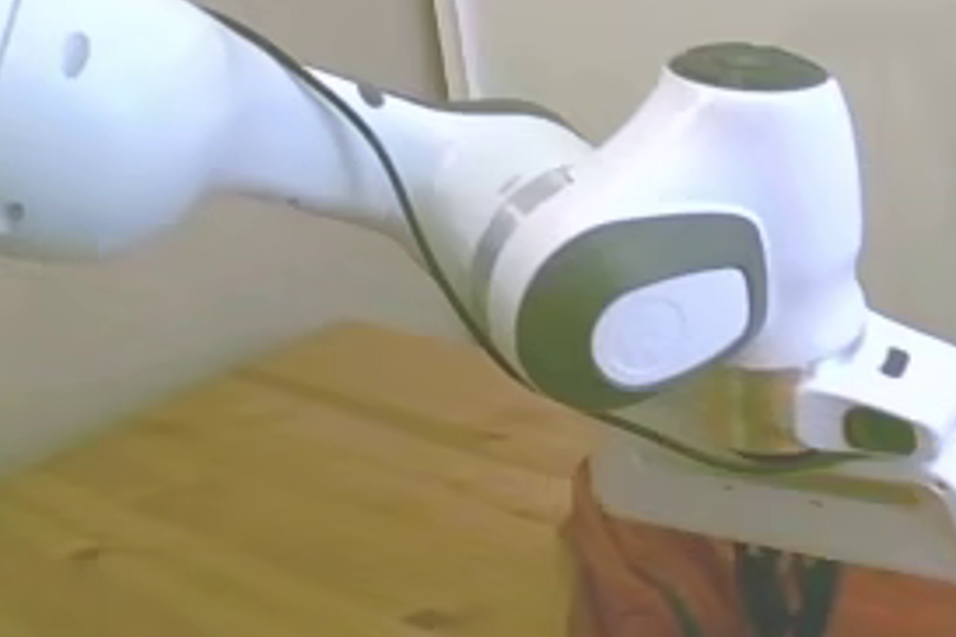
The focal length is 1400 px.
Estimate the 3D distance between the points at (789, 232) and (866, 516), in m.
0.16
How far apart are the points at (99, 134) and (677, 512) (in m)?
0.38
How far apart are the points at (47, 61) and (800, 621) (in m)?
0.47
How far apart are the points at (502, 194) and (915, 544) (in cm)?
25.5
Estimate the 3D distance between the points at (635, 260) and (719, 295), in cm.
4.2
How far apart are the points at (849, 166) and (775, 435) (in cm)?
12.6
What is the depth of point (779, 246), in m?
0.58
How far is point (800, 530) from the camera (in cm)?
66.9
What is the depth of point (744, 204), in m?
0.57
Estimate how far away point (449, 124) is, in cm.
63.5
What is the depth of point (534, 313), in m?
0.54
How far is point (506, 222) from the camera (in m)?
0.57
